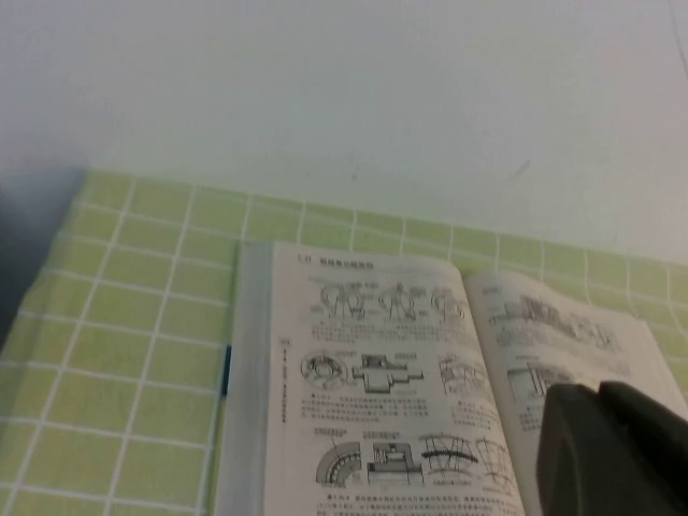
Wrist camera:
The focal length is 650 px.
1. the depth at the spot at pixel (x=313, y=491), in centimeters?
around 38.9 cm
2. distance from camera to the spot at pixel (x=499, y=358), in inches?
around 20.3 in
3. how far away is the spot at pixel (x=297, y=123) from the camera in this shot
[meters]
around 0.545 m
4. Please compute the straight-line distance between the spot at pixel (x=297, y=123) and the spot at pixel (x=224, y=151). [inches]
around 2.7 in
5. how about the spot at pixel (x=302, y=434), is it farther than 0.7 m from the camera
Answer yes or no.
no
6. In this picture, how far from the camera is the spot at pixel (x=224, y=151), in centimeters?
around 56.2 cm
